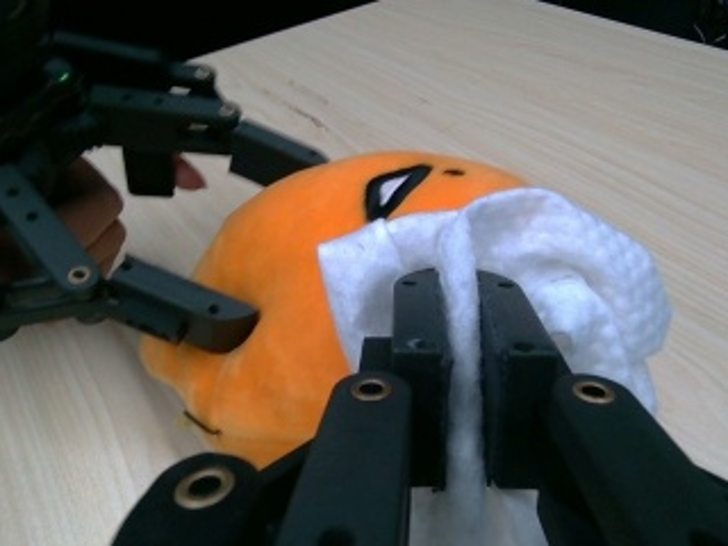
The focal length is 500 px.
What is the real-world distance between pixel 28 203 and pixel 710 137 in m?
0.382

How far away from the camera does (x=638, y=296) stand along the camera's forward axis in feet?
0.366

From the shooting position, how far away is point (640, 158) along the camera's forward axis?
12.17 inches

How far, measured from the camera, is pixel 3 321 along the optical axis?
136 millimetres

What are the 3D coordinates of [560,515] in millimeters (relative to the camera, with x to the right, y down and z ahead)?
(27, 33, 65)

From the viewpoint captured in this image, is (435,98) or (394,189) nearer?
(394,189)

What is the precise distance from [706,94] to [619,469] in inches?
16.62

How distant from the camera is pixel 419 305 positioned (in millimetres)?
86

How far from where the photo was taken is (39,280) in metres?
0.137

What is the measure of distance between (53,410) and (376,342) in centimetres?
19.3

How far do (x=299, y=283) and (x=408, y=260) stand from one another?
0.029 metres

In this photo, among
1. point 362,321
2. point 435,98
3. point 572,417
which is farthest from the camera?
point 435,98

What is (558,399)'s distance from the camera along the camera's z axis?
0.064m

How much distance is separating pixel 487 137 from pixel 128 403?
0.891ft

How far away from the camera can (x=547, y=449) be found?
0.070 m

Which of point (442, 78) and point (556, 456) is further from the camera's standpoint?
point (442, 78)

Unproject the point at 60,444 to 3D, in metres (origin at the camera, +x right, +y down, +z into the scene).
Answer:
(-0.121, 0.069, 0.207)

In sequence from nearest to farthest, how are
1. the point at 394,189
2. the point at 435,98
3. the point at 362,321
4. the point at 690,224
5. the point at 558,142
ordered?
the point at 362,321 → the point at 394,189 → the point at 690,224 → the point at 558,142 → the point at 435,98

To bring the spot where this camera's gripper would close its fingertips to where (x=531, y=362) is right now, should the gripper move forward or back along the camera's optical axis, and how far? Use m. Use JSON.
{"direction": "back", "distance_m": 0.041}

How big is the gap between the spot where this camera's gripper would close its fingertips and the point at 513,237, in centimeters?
2.2

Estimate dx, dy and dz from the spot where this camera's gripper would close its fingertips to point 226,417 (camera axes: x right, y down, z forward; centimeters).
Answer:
(-5.2, 3.0, 1.8)

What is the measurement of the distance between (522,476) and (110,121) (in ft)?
0.571

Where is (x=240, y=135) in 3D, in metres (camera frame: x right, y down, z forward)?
(-0.045, -0.051, 0.186)

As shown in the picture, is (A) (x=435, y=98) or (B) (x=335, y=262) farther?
(A) (x=435, y=98)

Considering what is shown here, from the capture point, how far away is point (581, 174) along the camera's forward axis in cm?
30.3

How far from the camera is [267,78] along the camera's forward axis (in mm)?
444

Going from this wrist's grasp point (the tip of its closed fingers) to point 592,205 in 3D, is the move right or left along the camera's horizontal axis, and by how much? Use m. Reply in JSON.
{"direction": "right", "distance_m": 0.116}
